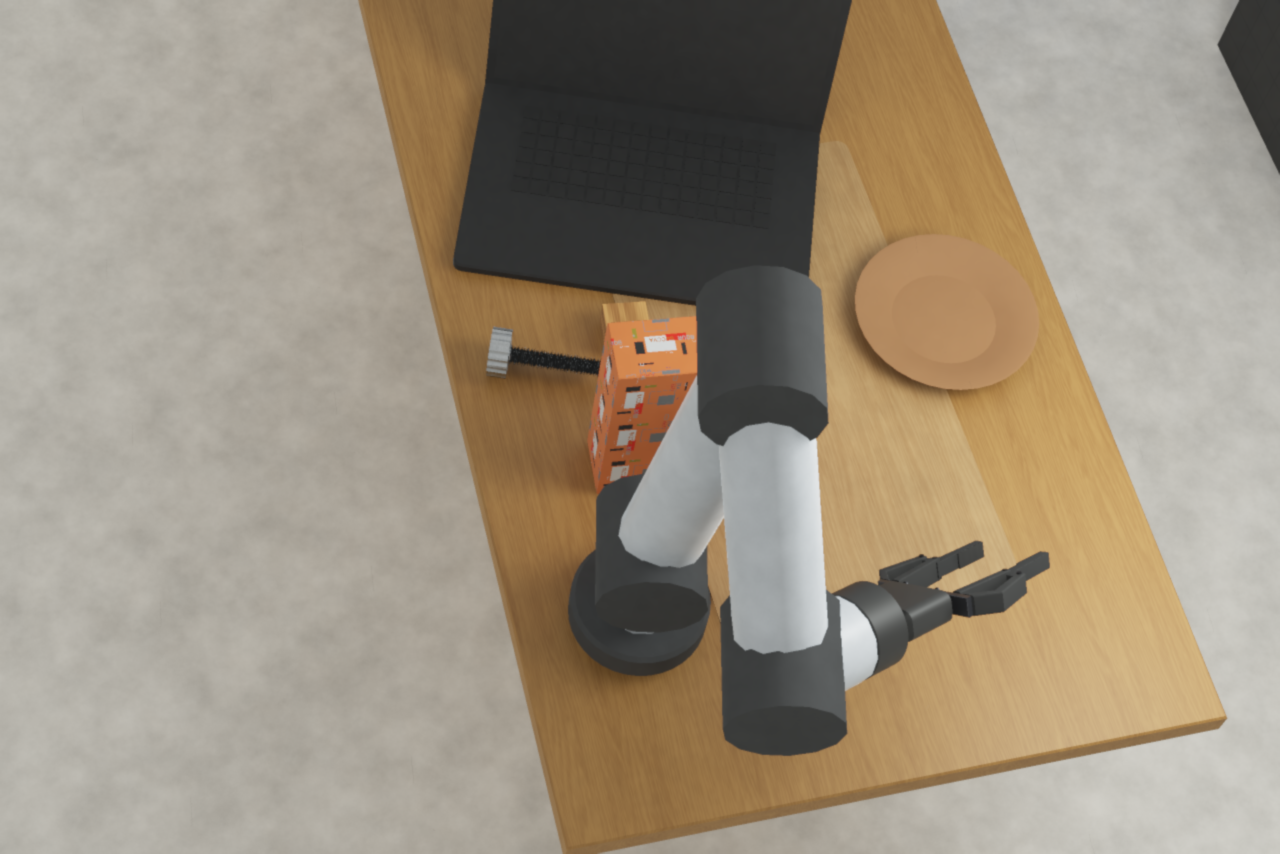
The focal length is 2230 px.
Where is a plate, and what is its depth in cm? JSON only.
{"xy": [947, 311], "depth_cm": 223.9}
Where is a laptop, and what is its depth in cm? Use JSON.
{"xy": [648, 141], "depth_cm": 229.9}
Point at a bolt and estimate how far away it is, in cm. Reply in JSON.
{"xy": [521, 356], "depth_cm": 212.7}
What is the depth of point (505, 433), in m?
2.116
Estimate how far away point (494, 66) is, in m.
2.300
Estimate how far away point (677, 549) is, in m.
1.847
